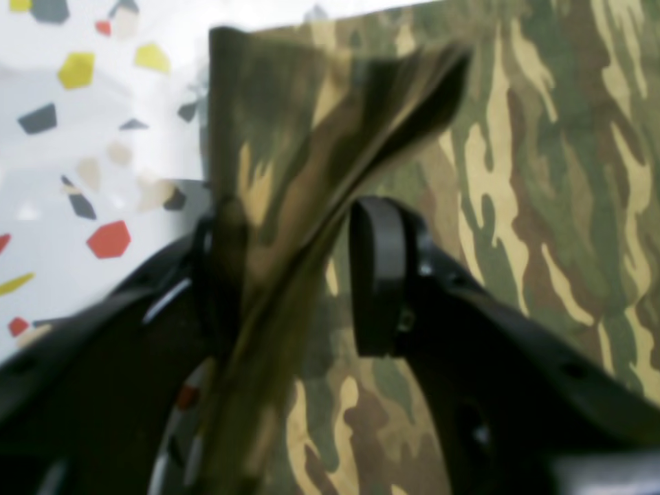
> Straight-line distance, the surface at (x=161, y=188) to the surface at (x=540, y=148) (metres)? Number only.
0.168
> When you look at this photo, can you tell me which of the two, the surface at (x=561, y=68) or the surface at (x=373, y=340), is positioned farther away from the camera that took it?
surface at (x=561, y=68)
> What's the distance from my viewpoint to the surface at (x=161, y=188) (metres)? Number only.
0.131
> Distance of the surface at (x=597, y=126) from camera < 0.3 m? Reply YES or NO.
YES.
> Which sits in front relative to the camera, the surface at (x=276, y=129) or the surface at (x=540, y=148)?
surface at (x=276, y=129)
